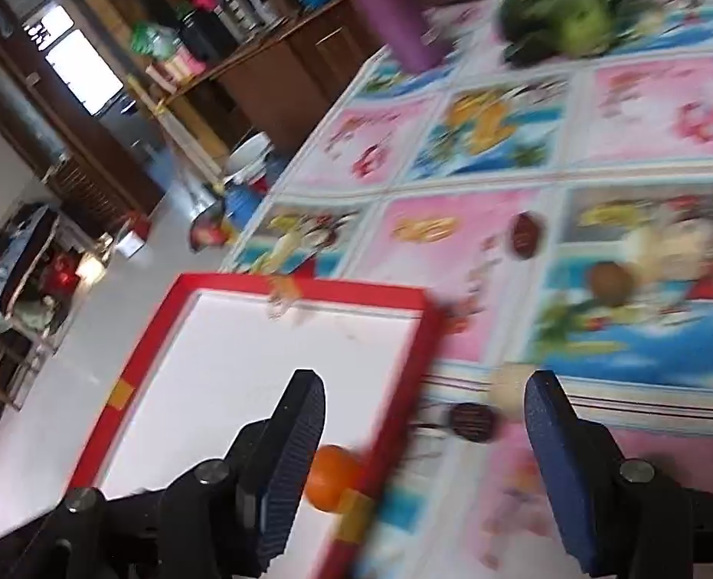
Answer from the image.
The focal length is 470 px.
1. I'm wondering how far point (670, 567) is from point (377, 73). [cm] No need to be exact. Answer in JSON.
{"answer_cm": 58}
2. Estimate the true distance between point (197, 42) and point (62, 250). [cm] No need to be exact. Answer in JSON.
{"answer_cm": 299}
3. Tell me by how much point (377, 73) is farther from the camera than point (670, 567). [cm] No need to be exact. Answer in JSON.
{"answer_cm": 49}
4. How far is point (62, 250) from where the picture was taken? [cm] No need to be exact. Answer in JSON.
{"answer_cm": 362}
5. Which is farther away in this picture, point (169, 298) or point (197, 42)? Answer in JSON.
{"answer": "point (197, 42)"}
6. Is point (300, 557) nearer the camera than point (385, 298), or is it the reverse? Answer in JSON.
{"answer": "point (300, 557)"}
